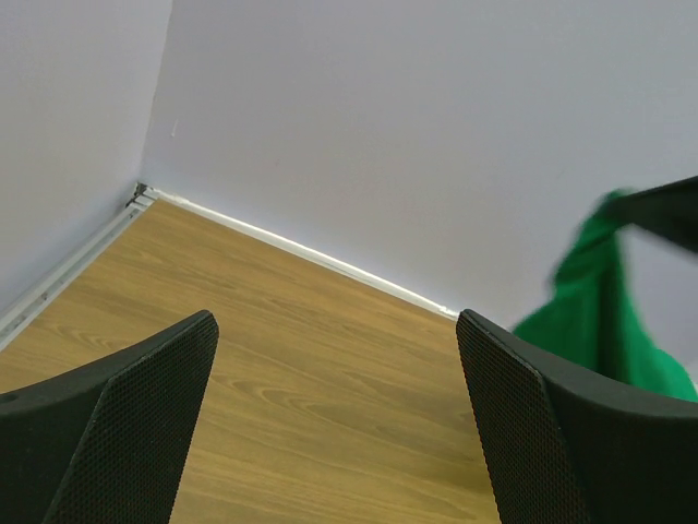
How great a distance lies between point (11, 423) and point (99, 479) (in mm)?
28

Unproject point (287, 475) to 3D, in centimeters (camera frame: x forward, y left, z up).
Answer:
(43.7, 6.7, -21.3)

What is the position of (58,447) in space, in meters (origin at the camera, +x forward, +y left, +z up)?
(0.070, 0.049, -0.030)

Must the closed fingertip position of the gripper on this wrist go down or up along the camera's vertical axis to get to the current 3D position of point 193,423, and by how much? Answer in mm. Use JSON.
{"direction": "down", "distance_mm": 31}

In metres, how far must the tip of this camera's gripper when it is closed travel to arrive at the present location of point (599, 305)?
0.245

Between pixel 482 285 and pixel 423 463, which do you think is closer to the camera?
pixel 423 463

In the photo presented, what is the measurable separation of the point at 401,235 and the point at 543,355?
68.6cm

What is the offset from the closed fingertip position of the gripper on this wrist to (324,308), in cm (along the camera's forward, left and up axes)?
(53.0, 3.8, -4.7)

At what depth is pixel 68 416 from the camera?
73mm

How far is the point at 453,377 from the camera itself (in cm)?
69.1

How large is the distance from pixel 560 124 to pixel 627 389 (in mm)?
692

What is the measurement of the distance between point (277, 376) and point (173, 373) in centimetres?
43.3

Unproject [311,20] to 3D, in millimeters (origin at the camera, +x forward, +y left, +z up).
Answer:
(600, 58, 351)

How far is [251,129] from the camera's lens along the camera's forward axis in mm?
687

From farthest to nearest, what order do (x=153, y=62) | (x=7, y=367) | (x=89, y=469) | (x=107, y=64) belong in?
1. (x=153, y=62)
2. (x=107, y=64)
3. (x=7, y=367)
4. (x=89, y=469)

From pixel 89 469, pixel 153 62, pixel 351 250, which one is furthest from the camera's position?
pixel 351 250

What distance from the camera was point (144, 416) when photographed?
9.9 cm

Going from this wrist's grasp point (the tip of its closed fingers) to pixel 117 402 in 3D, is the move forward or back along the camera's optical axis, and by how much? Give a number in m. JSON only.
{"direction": "back", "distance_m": 0.062}

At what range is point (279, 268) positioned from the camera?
710 millimetres

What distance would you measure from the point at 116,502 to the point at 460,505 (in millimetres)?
510

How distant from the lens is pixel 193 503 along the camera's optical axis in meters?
0.376

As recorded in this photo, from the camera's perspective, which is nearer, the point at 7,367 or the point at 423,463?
the point at 7,367

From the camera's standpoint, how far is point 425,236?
2.556 feet

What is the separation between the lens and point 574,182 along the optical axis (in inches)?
28.17

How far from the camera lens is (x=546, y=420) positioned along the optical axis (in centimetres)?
8.2

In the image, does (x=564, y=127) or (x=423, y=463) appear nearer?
(x=423, y=463)

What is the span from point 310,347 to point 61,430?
1.741ft
